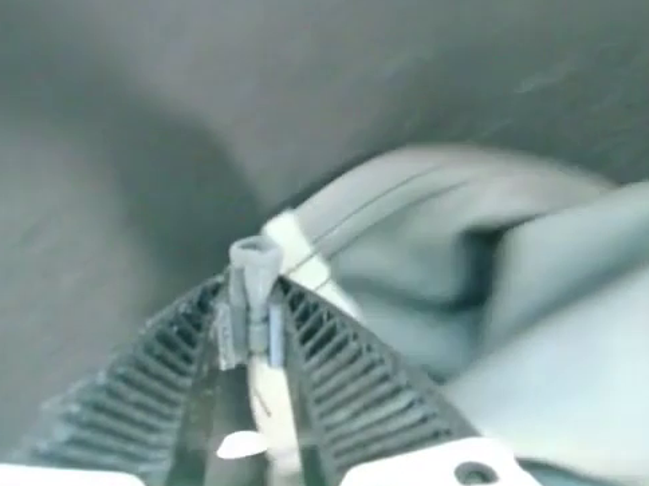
Depth to the point at column 77, row 425, please. Report lengths in cm. Leave out the unit.
8.8

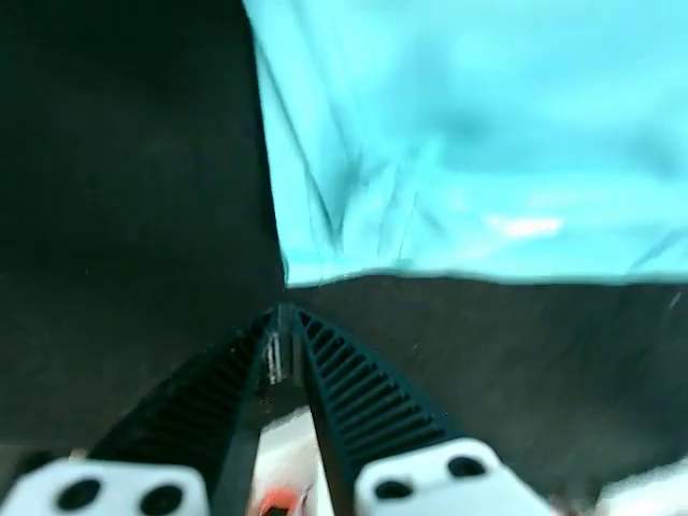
Depth to the teal shirt at column 461, row 129, please. Report lengths in cm. Leave out the unit.
16.4

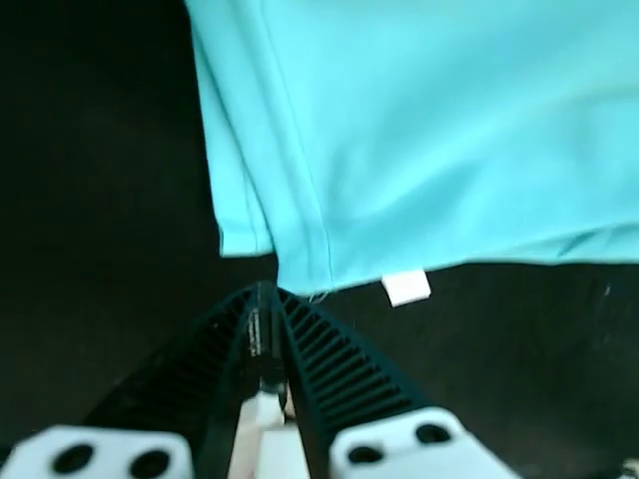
Depth to the white tag at column 406, row 286, please. Report lengths in cm. Leave out the unit.
18.4

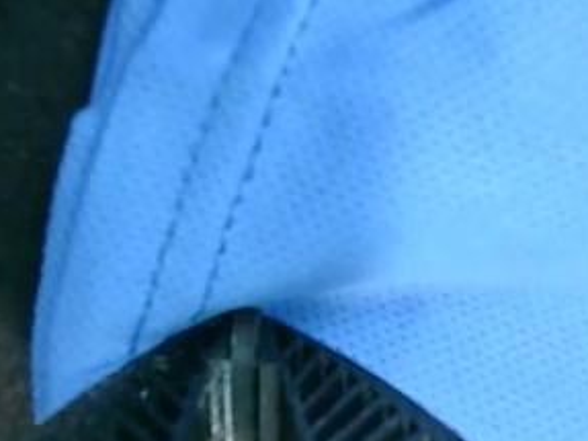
Depth to the point at column 334, row 74, please. Report lengths in cm. Leave out the unit.
12.9

